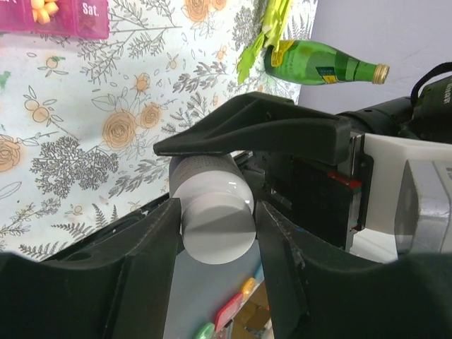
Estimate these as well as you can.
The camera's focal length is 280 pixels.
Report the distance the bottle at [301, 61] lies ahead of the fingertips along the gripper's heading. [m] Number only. 0.333
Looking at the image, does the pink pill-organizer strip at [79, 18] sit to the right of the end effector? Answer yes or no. no
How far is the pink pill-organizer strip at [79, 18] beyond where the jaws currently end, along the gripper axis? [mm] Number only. 131
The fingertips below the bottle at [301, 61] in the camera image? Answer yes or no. yes
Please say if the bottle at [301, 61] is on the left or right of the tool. right
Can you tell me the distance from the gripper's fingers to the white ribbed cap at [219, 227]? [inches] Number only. 0.5
